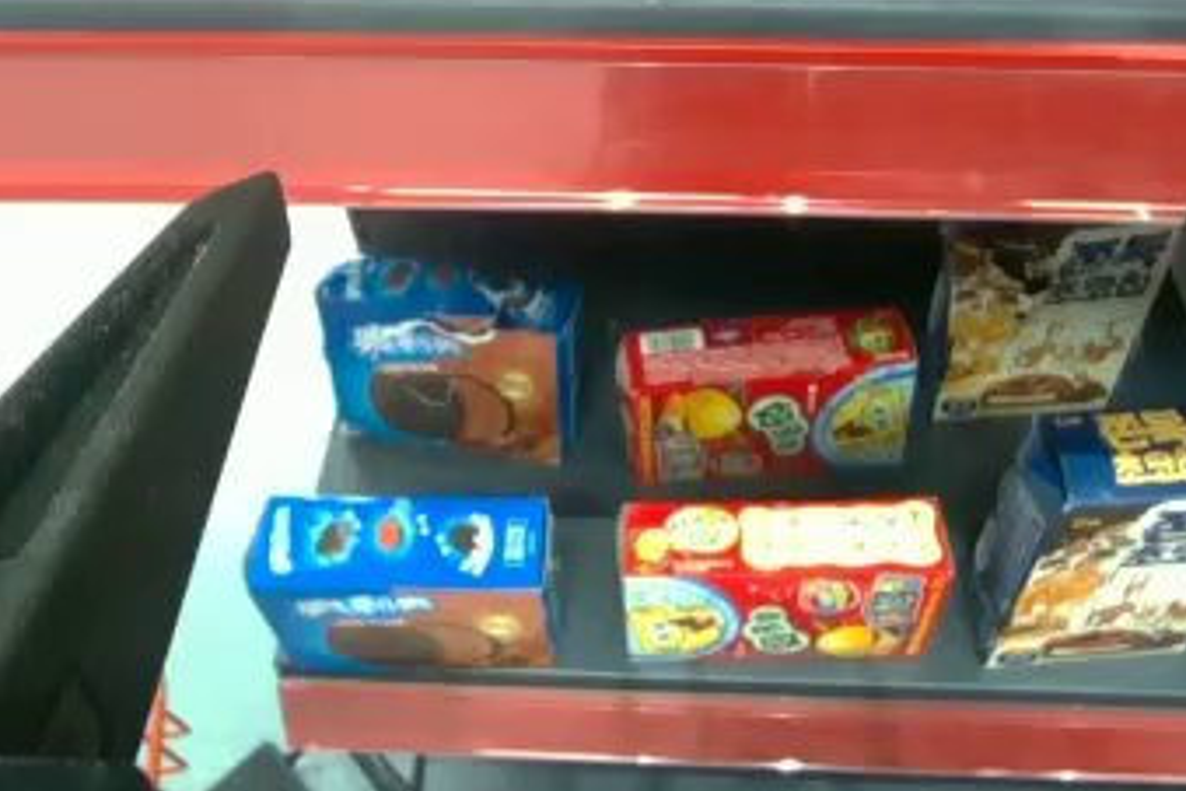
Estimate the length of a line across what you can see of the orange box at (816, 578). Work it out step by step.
Real span ~ 15.6 cm
Edges: (624, 581), (953, 577)
Span in the image = sqrt((953 - 624)**2 + (581 - 577)**2) = 329 px
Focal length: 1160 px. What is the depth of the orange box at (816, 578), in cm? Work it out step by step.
Depth = focal length * real span / span in the image = 1160 * 15.6 / 329 = 55.0 cm
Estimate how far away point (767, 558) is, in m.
0.546
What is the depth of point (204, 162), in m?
0.281
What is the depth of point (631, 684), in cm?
58.1
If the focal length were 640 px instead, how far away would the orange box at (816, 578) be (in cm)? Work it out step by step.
Depth = focal length * real span / span in the image = 640 * 15.6 / 329 = 30.3 cm
